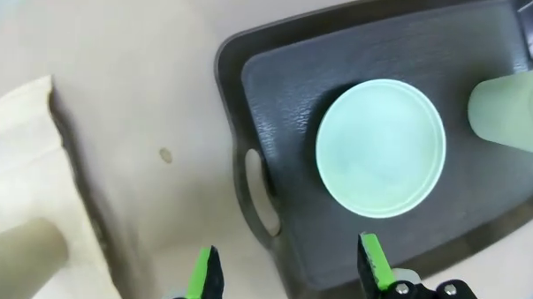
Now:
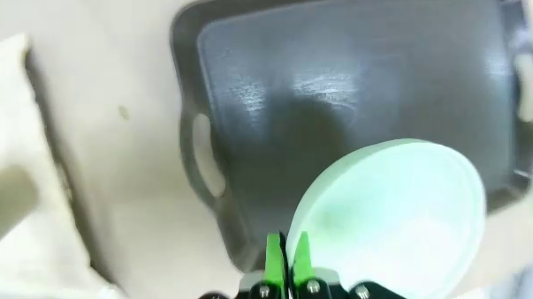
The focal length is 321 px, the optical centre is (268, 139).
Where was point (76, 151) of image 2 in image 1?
[112, 200]
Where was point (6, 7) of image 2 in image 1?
[24, 45]
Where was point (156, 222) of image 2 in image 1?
hidden
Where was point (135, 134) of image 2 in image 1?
[179, 177]
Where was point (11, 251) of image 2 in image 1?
out of view
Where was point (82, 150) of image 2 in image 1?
[120, 198]
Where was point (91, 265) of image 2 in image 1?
out of view
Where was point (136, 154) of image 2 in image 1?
[181, 199]
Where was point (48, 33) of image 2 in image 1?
[74, 73]
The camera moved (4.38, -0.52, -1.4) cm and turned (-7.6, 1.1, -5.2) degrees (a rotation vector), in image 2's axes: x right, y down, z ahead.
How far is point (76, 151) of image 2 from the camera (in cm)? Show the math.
Same point in image 1: (112, 200)
Lens distortion: too large to triangulate
Depth ≈ 29.5 cm
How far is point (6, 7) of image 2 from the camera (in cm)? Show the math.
Same point in image 1: (24, 45)
Lens distortion: too large to triangulate
Depth ≈ 24.1 cm
